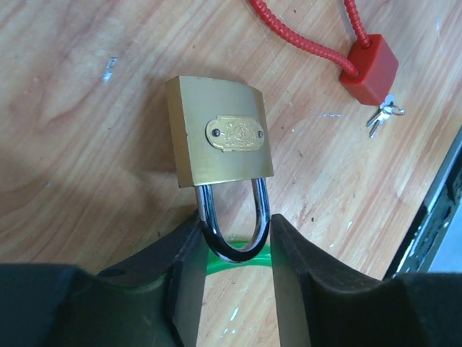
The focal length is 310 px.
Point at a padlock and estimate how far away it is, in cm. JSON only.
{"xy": [216, 106], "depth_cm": 11.5}
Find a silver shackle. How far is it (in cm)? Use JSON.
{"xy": [231, 254], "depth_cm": 12.6}
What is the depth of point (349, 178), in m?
0.238
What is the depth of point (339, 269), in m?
0.080
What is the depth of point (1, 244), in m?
0.099
